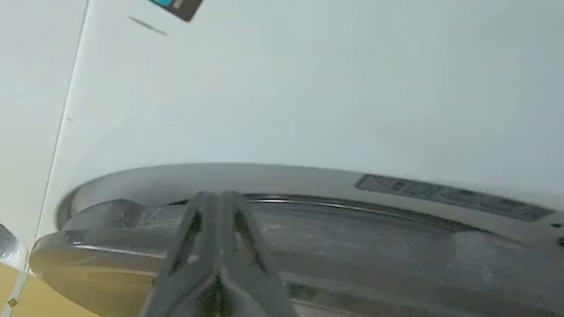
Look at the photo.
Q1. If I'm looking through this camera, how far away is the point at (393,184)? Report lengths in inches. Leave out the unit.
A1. 7.0

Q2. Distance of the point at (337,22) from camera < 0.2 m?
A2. yes

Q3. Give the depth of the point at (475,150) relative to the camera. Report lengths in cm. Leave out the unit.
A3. 16.1

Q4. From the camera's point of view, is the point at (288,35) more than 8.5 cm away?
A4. yes

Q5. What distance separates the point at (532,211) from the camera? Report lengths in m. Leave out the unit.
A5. 0.174

